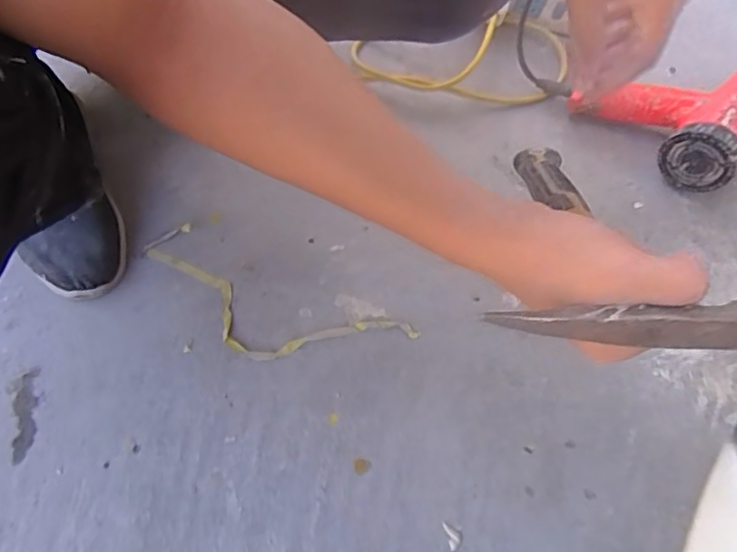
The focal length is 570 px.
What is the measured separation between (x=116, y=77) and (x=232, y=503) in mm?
352

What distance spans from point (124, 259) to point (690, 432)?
1.823 ft

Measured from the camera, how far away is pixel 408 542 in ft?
1.584

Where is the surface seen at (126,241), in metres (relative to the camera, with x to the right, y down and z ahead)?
(-0.255, -0.037, 0.562)

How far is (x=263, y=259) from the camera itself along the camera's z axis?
0.572 meters

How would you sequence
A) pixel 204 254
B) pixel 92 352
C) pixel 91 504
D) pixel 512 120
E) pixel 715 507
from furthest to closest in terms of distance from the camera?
1. pixel 512 120
2. pixel 204 254
3. pixel 92 352
4. pixel 91 504
5. pixel 715 507

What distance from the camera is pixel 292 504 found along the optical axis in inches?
18.91

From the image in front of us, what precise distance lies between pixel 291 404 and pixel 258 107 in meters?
0.296

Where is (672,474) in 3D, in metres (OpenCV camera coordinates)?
(0.256, 0.175, 0.546)

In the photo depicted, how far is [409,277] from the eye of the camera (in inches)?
23.20

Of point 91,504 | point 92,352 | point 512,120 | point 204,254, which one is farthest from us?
point 512,120

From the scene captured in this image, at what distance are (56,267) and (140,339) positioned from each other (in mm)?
109

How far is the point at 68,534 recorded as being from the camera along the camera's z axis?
0.437 metres

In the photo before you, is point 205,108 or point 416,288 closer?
point 205,108

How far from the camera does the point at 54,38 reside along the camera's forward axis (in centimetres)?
25.8

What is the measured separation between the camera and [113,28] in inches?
10.51

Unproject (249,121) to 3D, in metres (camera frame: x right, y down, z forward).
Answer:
(-0.068, -0.085, 0.311)

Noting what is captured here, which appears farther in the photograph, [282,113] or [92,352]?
[92,352]

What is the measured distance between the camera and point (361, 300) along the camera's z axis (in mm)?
571

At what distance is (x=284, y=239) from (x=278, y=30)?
0.288 m

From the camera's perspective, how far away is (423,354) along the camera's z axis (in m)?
0.555

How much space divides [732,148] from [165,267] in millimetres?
556

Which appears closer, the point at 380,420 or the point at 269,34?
the point at 269,34
